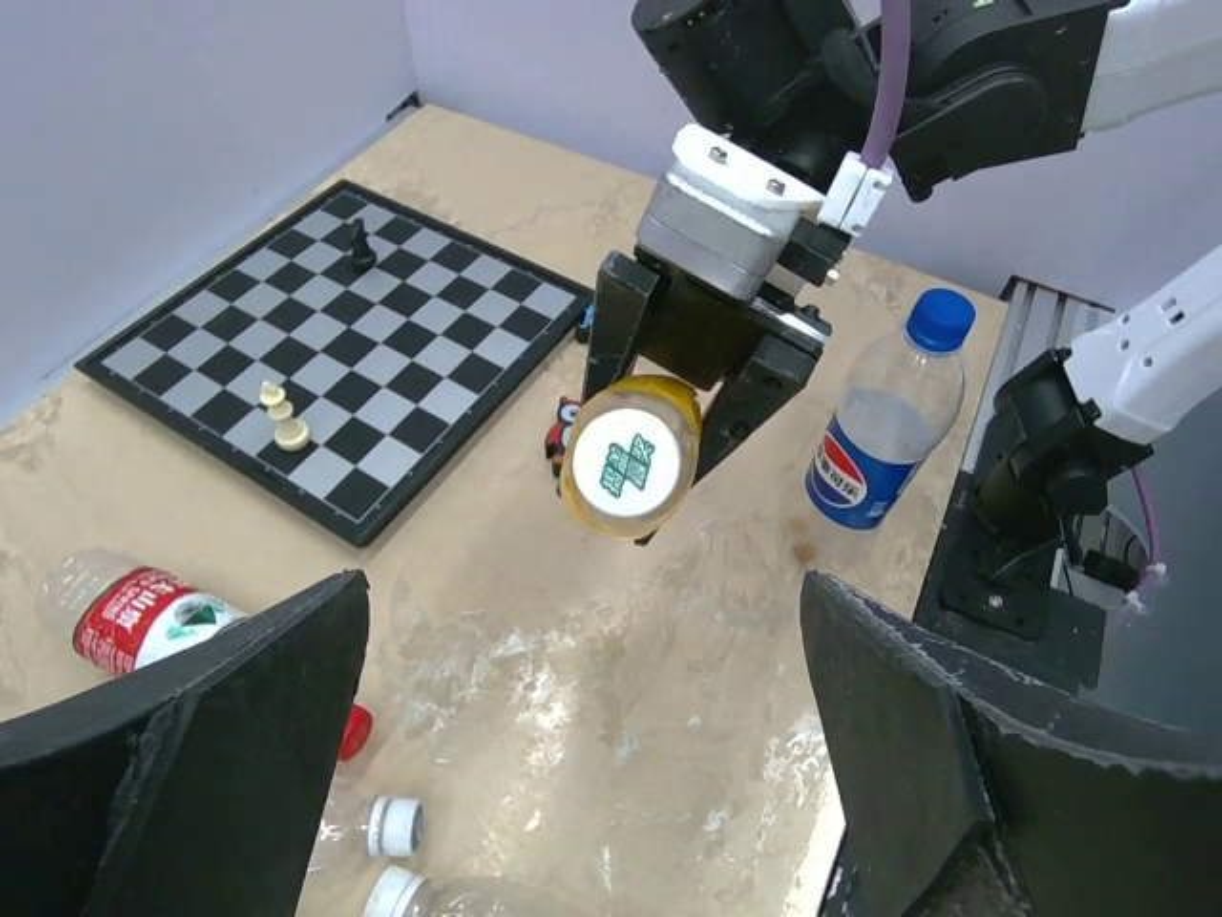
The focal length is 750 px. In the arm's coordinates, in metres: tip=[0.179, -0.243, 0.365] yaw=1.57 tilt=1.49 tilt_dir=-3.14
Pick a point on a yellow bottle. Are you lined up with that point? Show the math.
Yellow bottle: at (634, 440)
Going straight down, the gripper lands at: (595, 872)
Offset right in the image ≈ 0.012 m
Offset up in the image ≈ 0.056 m
Image right, in the arm's axes = (cos(yaw), sin(yaw)) = (cos(1.57), sin(1.57)) = (0.001, 1.000)
Image up, in the arm's axes = (-sin(yaw), cos(yaw)) = (-1.000, 0.001)
Move = offset right × image right + offset up × image up = 0.012 × (0.001, 1.000) + 0.056 × (-1.000, 0.001) = (-0.056, 0.012) m
Target = tip + move = (0.179, -0.243) + (-0.056, 0.012) = (0.123, -0.231) m
Distance to move = √((-0.056)² + 0.012²) = 0.057 m
Lined up (within 0.02 m)? 0.057 ≥ 0.02, so no
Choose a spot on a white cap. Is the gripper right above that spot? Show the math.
White cap: at (396, 816)
Going straight down, the gripper lands at: (595, 872)
Offset right in the image ≈ -0.108 m
Offset up in the image ≈ 0.020 m
Image right, in the arm's axes = (cos(yaw), sin(yaw)) = (cos(1.57), sin(1.57)) = (0.001, 1.000)
Image up, in the arm's axes = (-sin(yaw), cos(yaw)) = (-1.000, 0.001)
Move = offset right × image right + offset up × image up = -0.108 × (0.001, 1.000) + 0.020 × (-1.000, 0.001) = (-0.020, -0.108) m
Target = tip + move = (0.179, -0.243) + (-0.020, -0.108) = (0.159, -0.351) m
Distance to move = √((-0.020)² + (-0.108)²) = 0.110 m
Lined up (within 0.02 m)? 0.110 ≥ 0.02, so no
